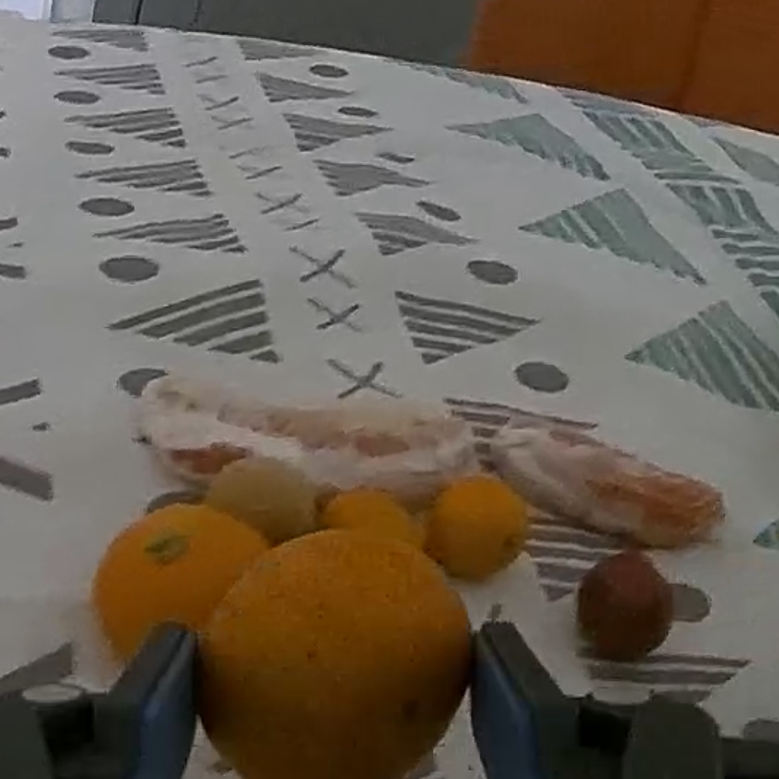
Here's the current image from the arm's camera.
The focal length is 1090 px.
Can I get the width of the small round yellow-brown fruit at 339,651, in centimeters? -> 4
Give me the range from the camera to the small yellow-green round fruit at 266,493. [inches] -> 9
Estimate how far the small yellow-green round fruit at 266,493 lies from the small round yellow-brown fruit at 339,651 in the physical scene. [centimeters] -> 11
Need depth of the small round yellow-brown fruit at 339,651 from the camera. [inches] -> 5
